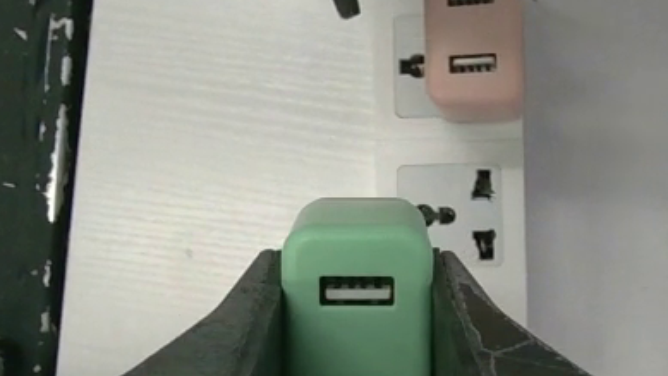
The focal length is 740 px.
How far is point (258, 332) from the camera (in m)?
0.099
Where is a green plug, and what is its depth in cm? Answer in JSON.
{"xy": [358, 246], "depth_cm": 12.2}
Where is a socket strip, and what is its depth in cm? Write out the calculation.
Location: (449, 163)
Edges: (377, 150), (523, 146)
Apparent size = sqrt((523 - 377)^2 + (150 - 146)^2) = 146 px
Real size ≈ 4.7 cm
Depth = focal length * real size / apparent size = 740 * 4.7 / 146 = 23.8 cm
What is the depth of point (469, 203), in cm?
24.2
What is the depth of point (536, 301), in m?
0.268
